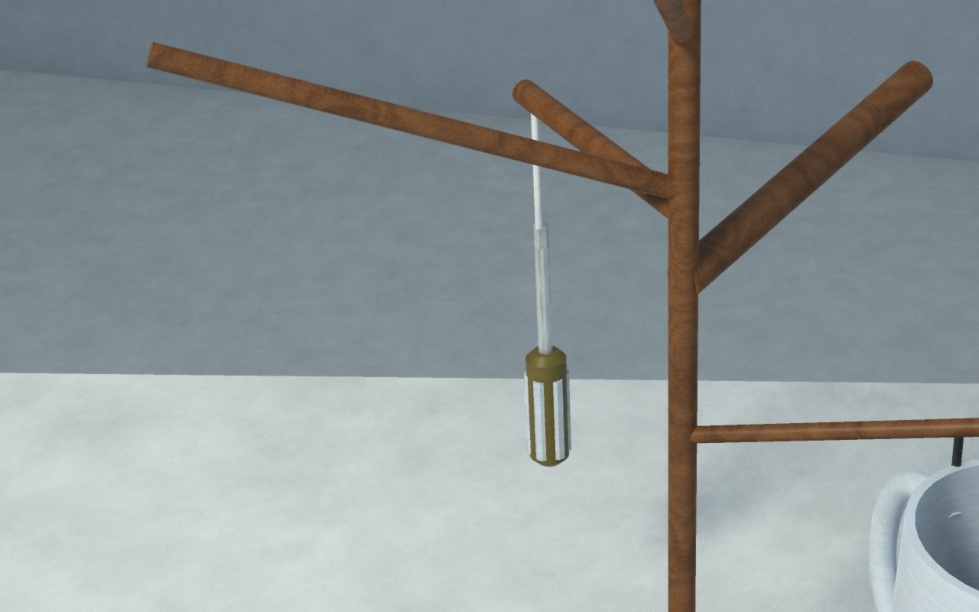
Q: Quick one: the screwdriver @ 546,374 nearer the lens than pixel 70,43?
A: yes
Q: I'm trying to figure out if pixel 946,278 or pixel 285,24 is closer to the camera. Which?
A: pixel 946,278
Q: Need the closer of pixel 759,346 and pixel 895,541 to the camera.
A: pixel 895,541
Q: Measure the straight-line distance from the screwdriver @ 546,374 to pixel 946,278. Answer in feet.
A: approx. 7.3 ft
